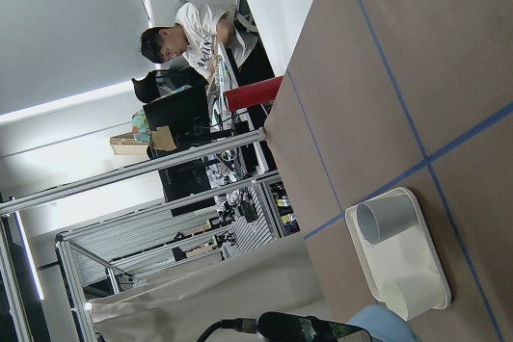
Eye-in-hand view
**Question:** For a two-finger grasp, how wide is the cup at x=384, y=217? Roughly is fine. Use a full sentence.
**Answer:** The estimated width of the cup at x=384, y=217 is 0.07m.

**Question:** What's the biggest dimension of the cup at x=384, y=217? Roughly is fine. Use a full sentence.
**Answer:** End to end, the cup at x=384, y=217 spans about 0.10m.

